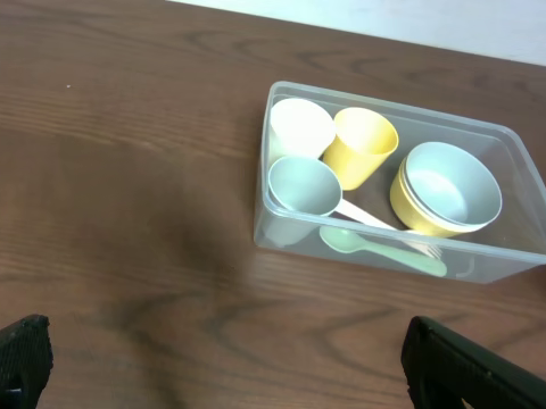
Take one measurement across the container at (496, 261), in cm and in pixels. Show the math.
Physical size ≈ 19.6 cm
Edges: (403, 270), (430, 110)
Apparent size = √((430 − 403)² + (270 − 110)²) = 162 px
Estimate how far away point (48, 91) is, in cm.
50.6
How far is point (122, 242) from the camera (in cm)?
40.7
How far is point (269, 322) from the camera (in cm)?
38.5
